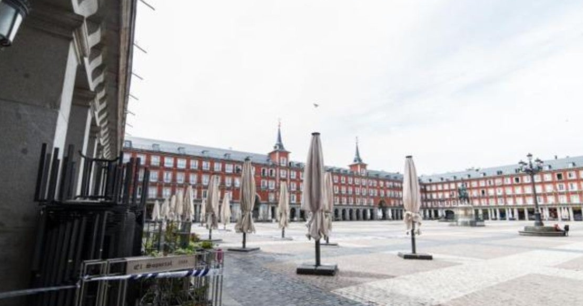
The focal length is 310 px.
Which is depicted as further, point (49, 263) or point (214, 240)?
point (214, 240)

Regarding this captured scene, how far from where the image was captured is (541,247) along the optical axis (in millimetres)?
14103

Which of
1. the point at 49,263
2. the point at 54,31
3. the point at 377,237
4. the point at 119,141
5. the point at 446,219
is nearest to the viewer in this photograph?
the point at 49,263

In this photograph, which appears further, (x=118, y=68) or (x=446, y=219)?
(x=446, y=219)

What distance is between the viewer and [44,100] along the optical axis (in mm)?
4082

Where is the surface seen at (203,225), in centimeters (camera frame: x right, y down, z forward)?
(-1124, 923, 3962)

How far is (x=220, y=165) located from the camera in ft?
207

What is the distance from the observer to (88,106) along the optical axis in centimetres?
719

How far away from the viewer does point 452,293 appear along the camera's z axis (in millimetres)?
6192

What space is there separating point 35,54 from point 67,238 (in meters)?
2.69

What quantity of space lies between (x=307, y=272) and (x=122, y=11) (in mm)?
6973

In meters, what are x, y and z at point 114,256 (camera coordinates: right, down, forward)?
(-2.10, 1.23, 3.69)

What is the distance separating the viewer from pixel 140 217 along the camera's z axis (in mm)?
5427

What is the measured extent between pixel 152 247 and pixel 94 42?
4.19 metres

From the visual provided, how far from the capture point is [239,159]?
6729 cm

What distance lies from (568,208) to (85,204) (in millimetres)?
94442

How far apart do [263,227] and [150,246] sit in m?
31.3

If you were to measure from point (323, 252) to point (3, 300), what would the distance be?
1031 cm

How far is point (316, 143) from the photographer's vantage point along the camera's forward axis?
360 inches

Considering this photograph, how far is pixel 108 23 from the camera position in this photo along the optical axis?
5547mm

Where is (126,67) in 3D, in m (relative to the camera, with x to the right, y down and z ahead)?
(-3.84, -2.00, 7.21)

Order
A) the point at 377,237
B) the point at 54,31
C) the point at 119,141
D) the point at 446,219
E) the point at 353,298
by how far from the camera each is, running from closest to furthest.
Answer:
1. the point at 54,31
2. the point at 353,298
3. the point at 119,141
4. the point at 377,237
5. the point at 446,219

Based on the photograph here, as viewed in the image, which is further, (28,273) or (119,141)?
(119,141)
